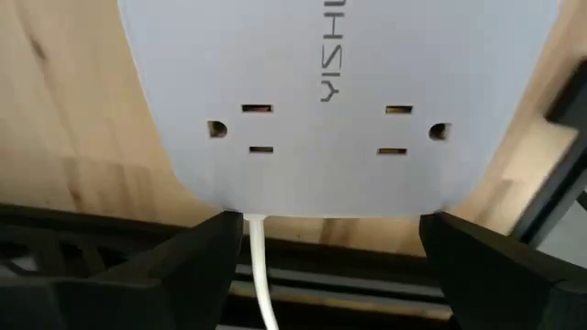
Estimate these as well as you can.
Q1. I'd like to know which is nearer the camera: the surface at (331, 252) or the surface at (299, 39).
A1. The surface at (299, 39).

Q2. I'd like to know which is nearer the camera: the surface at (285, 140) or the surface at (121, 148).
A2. The surface at (285, 140).

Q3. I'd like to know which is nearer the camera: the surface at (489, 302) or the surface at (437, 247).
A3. The surface at (489, 302).

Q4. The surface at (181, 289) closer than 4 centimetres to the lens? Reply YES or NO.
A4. NO.

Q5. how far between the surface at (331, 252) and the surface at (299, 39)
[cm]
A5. 12.7 centimetres.

